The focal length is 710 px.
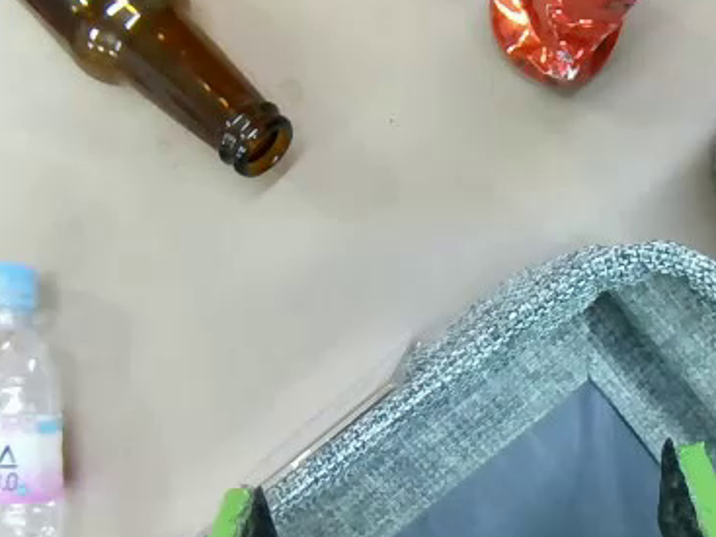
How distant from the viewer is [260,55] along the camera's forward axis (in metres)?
0.284

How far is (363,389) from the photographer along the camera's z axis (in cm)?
25.4

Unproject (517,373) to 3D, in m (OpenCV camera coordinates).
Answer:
(0.052, 0.034, 0.226)

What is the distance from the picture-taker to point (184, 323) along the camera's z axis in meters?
0.277

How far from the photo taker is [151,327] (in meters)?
0.281

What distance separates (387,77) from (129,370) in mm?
156

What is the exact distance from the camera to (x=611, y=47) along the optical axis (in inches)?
9.31

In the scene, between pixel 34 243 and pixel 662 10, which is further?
pixel 34 243

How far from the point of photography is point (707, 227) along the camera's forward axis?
22.8cm

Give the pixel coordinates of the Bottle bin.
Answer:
(588, 305)

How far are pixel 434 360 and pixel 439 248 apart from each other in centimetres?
9.2

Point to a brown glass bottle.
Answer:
[159, 61]

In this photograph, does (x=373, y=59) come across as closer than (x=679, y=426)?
No

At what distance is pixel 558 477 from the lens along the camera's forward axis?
0.224m

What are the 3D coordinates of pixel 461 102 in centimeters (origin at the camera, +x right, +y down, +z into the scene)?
(3.8, -6.2, 25.8)

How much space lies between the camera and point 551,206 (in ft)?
0.801

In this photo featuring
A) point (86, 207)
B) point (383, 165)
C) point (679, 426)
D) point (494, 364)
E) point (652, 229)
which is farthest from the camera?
point (86, 207)

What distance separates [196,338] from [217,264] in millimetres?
30

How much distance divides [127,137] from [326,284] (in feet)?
0.376

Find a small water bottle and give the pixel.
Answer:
[0,479]
